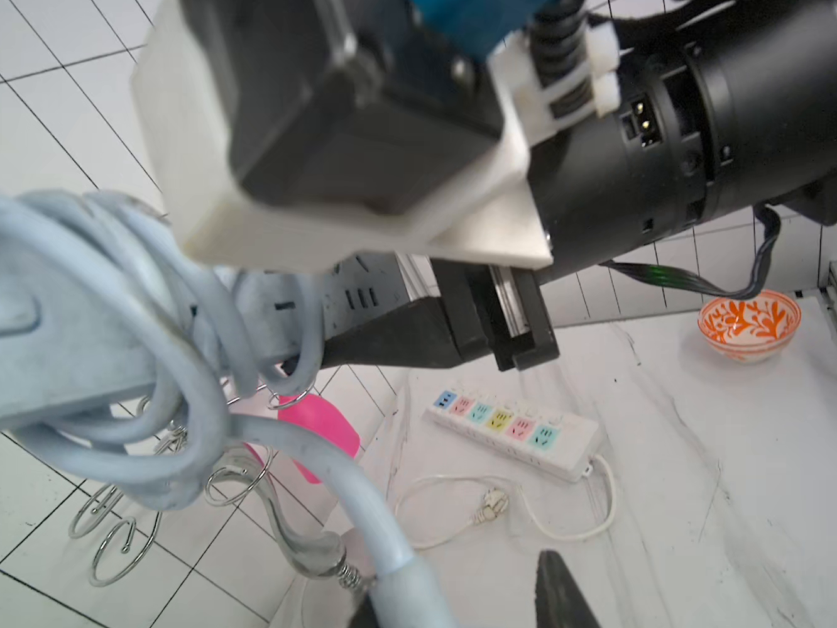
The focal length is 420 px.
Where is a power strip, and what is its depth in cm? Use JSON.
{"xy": [547, 437], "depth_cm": 56.5}
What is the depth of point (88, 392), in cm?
9.7
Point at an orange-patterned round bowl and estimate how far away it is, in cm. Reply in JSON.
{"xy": [748, 330], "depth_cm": 58.0}
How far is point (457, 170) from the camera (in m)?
0.061
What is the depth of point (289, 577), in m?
0.619
